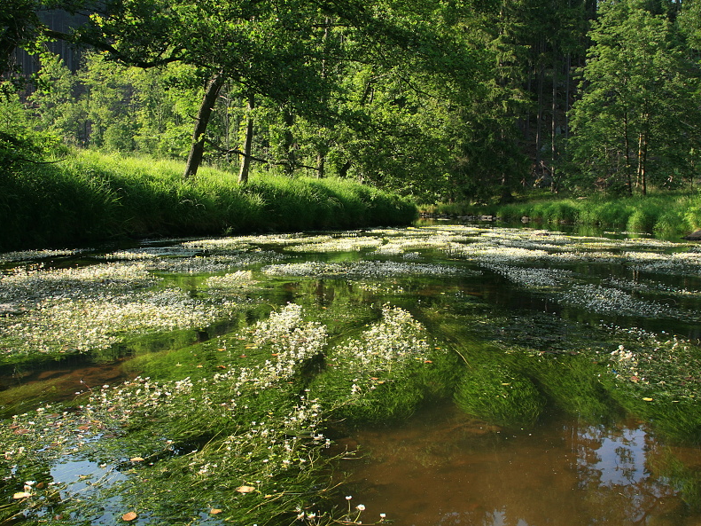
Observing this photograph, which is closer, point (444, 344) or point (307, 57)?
point (444, 344)

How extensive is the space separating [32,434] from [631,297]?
6094mm

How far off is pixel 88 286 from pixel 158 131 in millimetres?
39566

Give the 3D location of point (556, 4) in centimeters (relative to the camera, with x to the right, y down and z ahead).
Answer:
(1794, -2252, 4631)

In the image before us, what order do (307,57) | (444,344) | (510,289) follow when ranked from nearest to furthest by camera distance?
(444,344) < (510,289) < (307,57)

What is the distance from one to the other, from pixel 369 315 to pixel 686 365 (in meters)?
2.57

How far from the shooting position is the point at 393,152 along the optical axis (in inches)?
731

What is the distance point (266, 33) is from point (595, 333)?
34.9ft

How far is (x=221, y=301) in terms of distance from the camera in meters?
5.56

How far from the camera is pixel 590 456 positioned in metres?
2.34

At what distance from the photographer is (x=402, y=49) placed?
51.4 ft

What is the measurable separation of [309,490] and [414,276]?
19.8 ft

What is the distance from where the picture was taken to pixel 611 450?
2.41 meters

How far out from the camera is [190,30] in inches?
413

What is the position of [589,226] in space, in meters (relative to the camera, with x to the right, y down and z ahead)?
(11.71, -1.78, 25.96)

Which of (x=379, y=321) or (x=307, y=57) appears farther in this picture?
(x=307, y=57)

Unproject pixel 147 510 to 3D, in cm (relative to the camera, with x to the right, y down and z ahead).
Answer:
(-70, 85, 180)

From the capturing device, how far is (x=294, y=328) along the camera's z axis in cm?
446

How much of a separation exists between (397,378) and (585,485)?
4.54 ft

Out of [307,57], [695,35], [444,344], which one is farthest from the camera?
[695,35]

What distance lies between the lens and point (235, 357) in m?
3.60

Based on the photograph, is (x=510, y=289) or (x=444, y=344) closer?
(x=444, y=344)

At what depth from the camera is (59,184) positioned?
36.4ft
